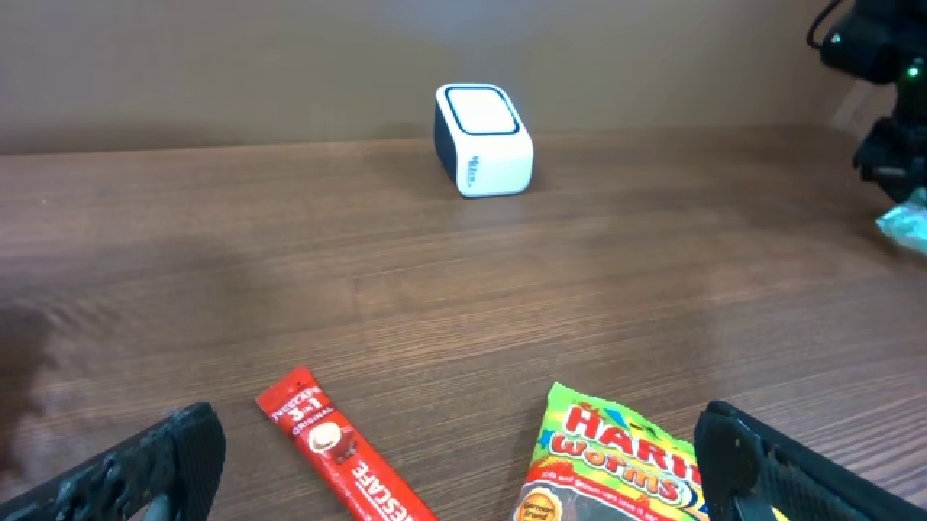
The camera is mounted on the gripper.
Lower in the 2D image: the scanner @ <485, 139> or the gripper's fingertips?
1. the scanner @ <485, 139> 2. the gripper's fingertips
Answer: 2
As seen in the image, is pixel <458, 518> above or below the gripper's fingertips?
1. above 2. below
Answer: 2
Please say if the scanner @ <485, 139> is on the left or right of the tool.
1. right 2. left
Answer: 1
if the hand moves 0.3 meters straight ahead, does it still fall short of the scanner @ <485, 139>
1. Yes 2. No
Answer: 1
